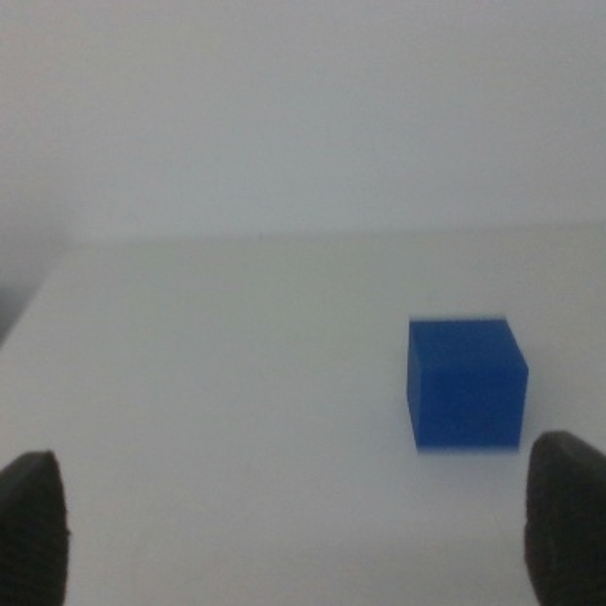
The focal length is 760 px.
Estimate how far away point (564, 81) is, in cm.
58.5
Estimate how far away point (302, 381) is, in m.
0.458
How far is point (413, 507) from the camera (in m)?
0.358
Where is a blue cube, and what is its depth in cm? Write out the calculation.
Position in the image: (465, 386)
Endpoints: (467, 318), (467, 448)
Size in the image = 448 - 318 = 130 px
Actual size ≈ 6.8 cm
Distance from the camera = focal length * actual size / size in the image = 760 * 6.8 / 130 = 39.8 cm
